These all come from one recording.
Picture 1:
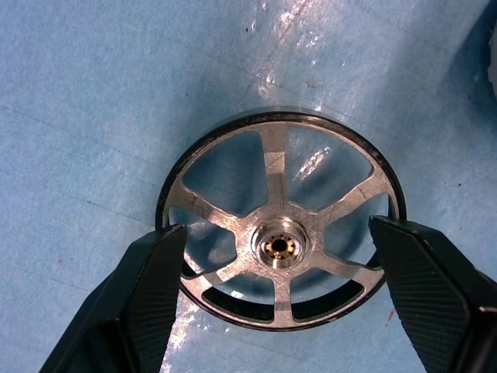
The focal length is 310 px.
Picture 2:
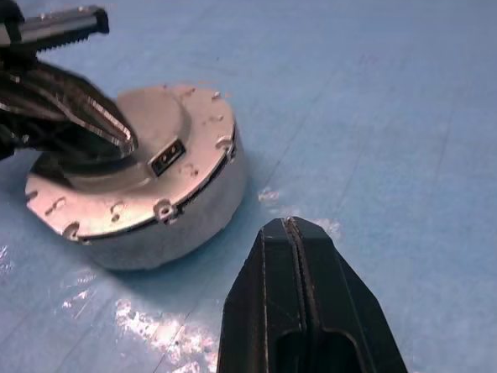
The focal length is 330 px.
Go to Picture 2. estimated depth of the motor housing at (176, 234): 5.2 in.
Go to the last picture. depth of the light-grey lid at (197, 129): 5.8 in.
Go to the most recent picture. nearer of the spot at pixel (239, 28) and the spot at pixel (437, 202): The spot at pixel (437, 202).
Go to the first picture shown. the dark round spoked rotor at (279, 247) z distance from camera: 4.1 in.
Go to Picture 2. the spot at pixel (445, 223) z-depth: 5.5 in.
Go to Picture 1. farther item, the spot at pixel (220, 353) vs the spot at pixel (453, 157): The spot at pixel (220, 353).
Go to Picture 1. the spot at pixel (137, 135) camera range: 4.4 in.
